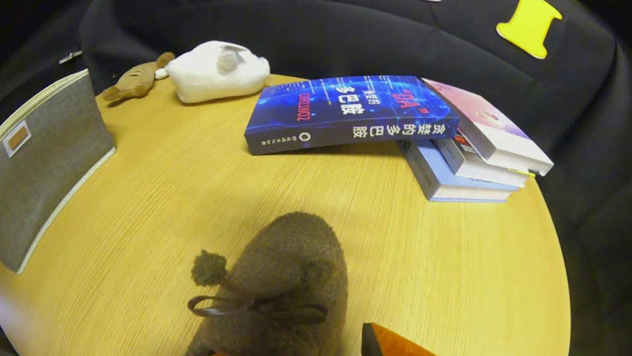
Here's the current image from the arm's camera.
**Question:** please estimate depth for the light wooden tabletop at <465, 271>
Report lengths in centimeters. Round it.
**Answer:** 22 centimeters

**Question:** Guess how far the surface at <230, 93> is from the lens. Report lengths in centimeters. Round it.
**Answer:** 42 centimeters

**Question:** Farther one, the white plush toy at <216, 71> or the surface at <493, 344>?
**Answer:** The white plush toy at <216, 71>

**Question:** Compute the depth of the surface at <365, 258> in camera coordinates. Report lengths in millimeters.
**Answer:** 229 millimeters

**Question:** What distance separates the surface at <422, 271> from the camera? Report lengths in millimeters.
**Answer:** 222 millimeters

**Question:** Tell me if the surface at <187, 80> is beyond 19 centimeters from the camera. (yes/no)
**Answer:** Yes

